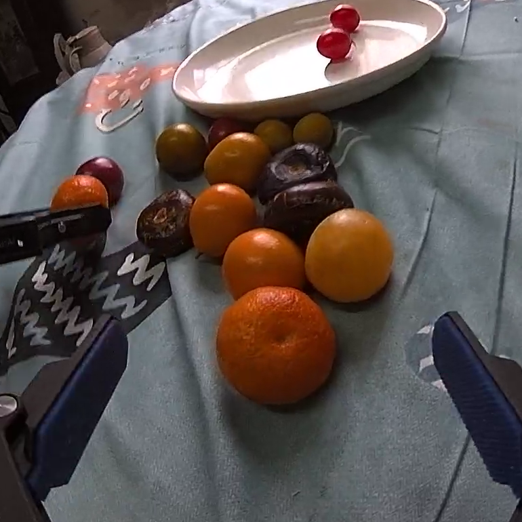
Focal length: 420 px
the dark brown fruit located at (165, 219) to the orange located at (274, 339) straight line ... 122 millimetres
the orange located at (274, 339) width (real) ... 44 millimetres
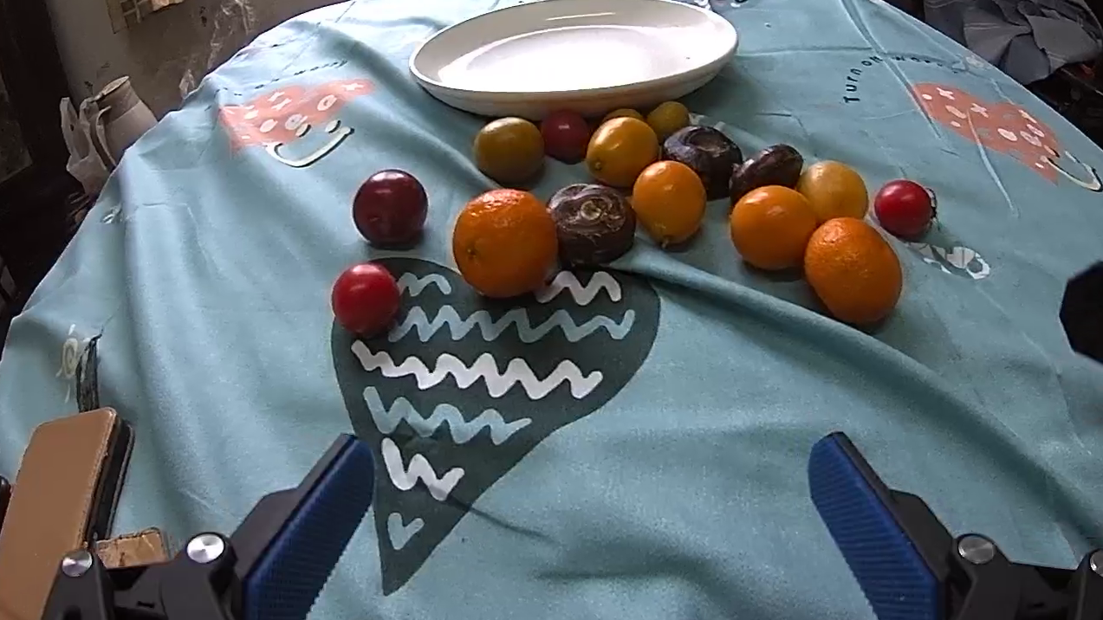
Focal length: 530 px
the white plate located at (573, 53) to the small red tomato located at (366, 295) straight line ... 303 millimetres
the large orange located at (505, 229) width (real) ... 43 millimetres
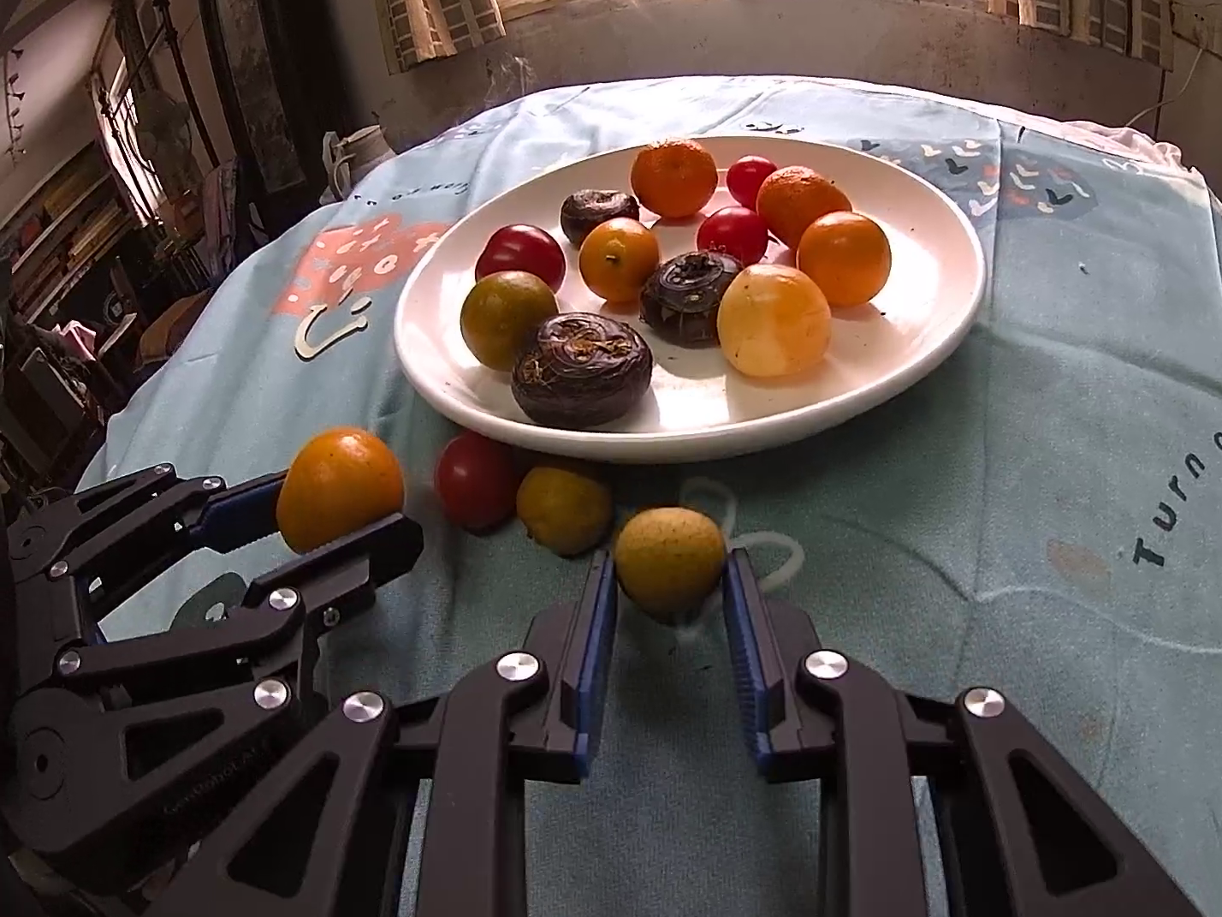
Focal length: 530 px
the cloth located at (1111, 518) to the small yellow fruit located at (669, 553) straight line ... 136 millimetres
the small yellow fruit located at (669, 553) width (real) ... 27 millimetres
